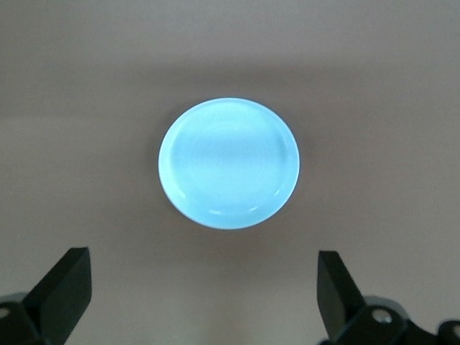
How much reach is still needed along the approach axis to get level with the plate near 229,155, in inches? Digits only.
14.0

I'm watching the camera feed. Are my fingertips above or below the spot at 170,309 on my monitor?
Above.

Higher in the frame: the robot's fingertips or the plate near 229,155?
The plate near 229,155.

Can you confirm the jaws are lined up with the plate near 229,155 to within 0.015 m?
No.

